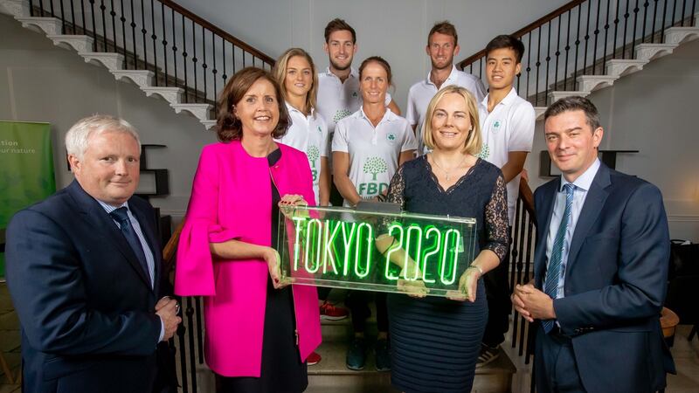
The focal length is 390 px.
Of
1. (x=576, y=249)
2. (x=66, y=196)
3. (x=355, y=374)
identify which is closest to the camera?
(x=66, y=196)

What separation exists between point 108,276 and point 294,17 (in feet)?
19.1

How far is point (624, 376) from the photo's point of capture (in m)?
1.33

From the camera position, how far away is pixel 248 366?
149 centimetres

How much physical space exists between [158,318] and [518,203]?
221 centimetres

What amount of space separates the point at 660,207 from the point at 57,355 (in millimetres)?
1900

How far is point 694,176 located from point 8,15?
10.6 m

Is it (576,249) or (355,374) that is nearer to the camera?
(576,249)

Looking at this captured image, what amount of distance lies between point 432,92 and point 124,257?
236 centimetres

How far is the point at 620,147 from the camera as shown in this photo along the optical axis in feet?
19.8

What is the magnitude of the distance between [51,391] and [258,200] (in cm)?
83

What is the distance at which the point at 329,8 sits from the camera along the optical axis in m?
6.11

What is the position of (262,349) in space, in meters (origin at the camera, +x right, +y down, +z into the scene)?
(-0.33, 0.59, 1.51)

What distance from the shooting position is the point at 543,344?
1.57 meters

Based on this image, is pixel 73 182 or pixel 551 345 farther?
pixel 551 345

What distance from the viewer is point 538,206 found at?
5.35 feet

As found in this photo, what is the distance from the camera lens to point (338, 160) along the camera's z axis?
2.42m

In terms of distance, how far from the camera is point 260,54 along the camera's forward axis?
5496 millimetres

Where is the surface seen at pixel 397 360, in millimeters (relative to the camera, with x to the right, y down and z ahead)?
(202, 694, 1665)

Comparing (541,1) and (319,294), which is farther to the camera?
(541,1)

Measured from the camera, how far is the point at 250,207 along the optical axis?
4.88 ft

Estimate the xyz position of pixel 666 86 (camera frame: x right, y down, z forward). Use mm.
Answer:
(4766, -1650, 5918)

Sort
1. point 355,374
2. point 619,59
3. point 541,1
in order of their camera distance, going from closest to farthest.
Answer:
point 355,374
point 619,59
point 541,1
